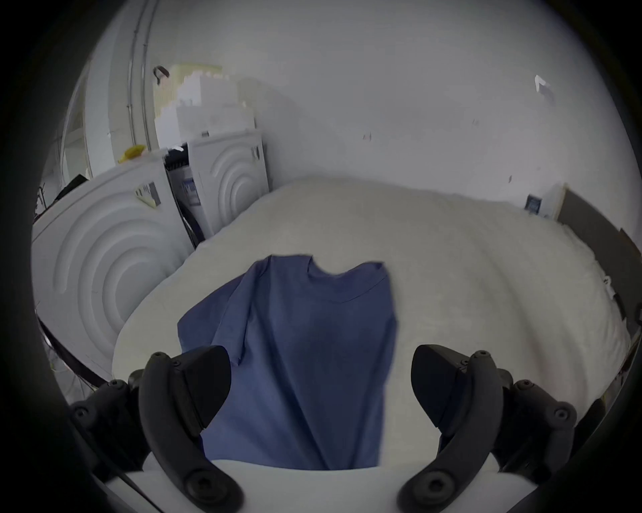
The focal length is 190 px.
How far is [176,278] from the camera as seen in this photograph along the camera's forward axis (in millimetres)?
388

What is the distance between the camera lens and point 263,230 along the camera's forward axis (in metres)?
0.556

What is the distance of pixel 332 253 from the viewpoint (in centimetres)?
44.8

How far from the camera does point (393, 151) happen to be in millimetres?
923

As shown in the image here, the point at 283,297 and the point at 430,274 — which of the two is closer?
the point at 283,297

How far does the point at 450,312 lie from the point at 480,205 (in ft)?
2.664

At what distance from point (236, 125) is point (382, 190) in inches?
32.18

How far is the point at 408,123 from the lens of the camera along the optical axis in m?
0.804

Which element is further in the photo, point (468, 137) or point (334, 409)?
point (468, 137)

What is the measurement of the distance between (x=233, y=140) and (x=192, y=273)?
651 mm

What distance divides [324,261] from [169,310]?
368mm

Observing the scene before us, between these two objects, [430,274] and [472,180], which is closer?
[430,274]

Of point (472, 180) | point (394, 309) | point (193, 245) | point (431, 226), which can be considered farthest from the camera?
point (472, 180)

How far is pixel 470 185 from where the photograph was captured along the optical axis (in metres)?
0.884

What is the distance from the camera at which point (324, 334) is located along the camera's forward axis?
274 millimetres

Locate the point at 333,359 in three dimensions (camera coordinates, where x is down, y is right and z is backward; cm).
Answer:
(14.3, 1.7, -23.9)

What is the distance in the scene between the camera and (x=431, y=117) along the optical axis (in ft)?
2.424

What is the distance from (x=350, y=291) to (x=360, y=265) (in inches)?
2.83

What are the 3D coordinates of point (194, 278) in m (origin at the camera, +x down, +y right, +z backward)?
(0.051, -0.306, -0.392)

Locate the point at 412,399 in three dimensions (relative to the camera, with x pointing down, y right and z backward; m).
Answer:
(0.195, 0.124, -0.191)

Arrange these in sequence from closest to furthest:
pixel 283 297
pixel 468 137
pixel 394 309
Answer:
pixel 394 309 < pixel 283 297 < pixel 468 137

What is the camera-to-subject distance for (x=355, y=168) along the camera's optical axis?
1041mm

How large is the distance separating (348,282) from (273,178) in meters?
1.094
